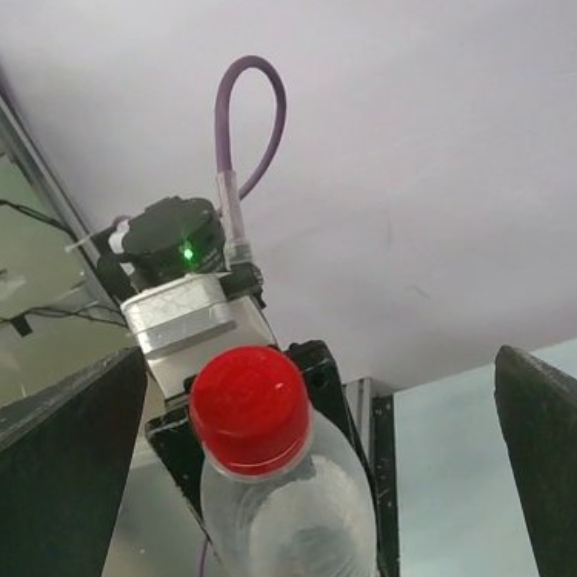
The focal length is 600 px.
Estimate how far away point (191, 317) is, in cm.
25.8
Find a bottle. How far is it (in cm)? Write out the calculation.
Pixel: (288, 511)
Edge pixels: (204, 511), (370, 491)
Apparent size = sqrt((370 - 204)^2 + (511 - 491)^2) = 167 px
Real size: about 5.8 cm
Distance = focal length * real size / apparent size = 600 * 5.8 / 167 = 20.8 cm
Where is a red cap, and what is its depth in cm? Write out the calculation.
Pixel: (250, 406)
Edge pixels: (230, 351), (270, 471)
Apparent size = sqrt((270 - 230)^2 + (471 - 351)^2) = 126 px
Real size: about 3.4 cm
Distance = focal length * real size / apparent size = 600 * 3.4 / 126 = 16.2 cm
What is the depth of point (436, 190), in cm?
81.4
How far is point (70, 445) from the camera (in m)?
0.10
